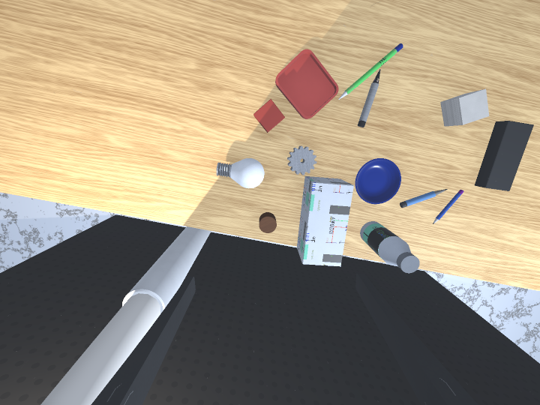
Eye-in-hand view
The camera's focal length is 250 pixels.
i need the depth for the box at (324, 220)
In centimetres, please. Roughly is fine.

approximately 44 cm

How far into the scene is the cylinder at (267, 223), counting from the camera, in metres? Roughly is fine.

approximately 0.49 m

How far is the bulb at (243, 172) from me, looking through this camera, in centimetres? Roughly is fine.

approximately 44 cm

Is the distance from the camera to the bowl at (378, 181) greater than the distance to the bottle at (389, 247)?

yes

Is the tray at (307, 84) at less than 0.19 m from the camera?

no

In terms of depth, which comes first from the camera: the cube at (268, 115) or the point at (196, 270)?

the cube at (268, 115)

